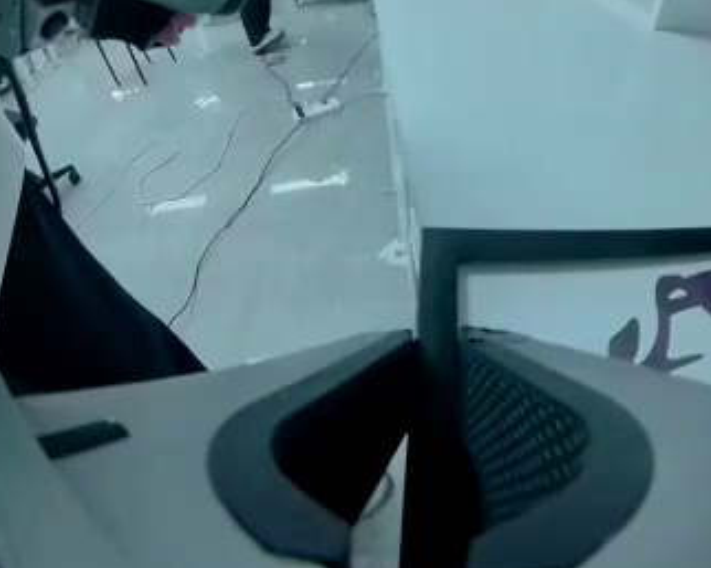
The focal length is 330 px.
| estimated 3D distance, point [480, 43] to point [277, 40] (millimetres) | 2325 |
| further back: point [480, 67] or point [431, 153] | point [480, 67] |
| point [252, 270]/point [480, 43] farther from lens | point [252, 270] |
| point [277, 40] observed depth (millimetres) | 1932 |
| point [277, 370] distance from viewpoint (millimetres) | 89 |
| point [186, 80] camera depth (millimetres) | 1884 |
